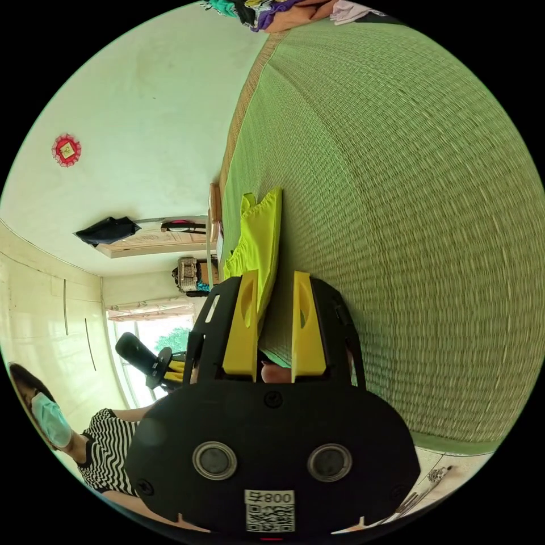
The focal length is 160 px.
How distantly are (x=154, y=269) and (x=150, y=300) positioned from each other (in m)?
0.77

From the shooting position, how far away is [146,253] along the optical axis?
235.4 cm

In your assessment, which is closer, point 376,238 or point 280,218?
point 376,238

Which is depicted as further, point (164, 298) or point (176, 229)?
point (164, 298)

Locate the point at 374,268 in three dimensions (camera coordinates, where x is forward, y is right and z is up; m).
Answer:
(0.126, 0.088, 0.008)

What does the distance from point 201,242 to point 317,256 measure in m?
2.93

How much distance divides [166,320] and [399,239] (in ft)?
14.91

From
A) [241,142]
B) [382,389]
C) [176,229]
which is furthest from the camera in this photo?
[176,229]

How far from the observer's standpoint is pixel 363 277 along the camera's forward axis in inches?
5.47

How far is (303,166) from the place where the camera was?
0.690ft

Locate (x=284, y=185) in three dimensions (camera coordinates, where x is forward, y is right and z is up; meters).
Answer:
(0.270, 0.016, 0.168)

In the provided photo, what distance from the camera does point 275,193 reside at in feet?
0.88

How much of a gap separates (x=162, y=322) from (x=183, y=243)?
2271mm

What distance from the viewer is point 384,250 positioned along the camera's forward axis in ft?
0.38

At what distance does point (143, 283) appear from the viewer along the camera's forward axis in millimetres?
3195

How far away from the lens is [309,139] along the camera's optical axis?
184 mm

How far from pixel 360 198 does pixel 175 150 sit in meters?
1.27

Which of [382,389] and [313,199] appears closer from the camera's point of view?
[382,389]

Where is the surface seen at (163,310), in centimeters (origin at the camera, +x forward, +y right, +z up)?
(331.7, -273.3, -83.3)

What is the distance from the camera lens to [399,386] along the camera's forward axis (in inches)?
3.61

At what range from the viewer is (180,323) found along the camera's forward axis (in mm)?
3580

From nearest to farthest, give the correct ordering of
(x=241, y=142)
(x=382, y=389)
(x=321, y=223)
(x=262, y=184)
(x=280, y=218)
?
1. (x=382, y=389)
2. (x=321, y=223)
3. (x=280, y=218)
4. (x=262, y=184)
5. (x=241, y=142)

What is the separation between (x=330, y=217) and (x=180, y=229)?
2004 millimetres
